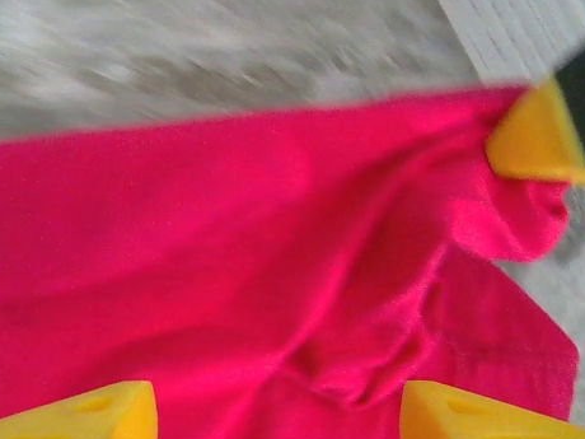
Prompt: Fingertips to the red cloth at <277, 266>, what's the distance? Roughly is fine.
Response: 5 inches

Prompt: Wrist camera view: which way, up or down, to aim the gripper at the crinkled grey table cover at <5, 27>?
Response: Up

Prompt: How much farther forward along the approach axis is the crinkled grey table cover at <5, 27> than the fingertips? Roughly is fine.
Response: 8 inches

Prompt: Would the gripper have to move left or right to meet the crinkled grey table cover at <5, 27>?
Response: Left

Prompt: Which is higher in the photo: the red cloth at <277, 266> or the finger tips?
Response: The red cloth at <277, 266>

